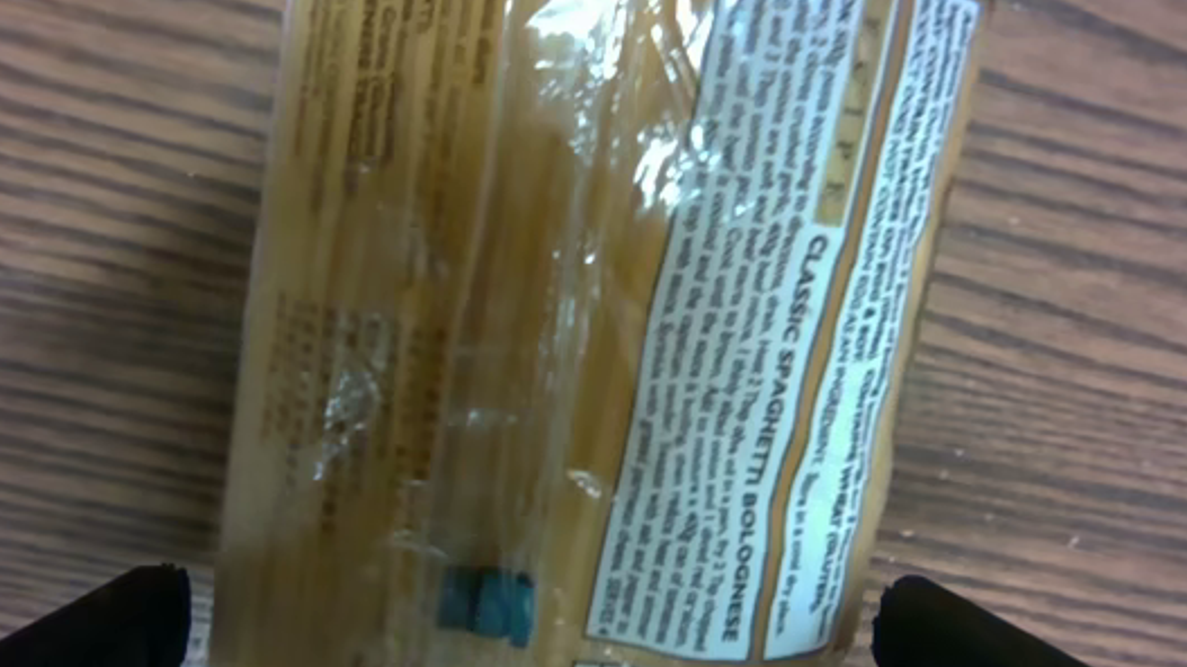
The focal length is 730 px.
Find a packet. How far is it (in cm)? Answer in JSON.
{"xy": [616, 152], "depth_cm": 6.8}
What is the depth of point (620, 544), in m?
0.075
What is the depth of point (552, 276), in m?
0.070
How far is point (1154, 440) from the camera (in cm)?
11.7
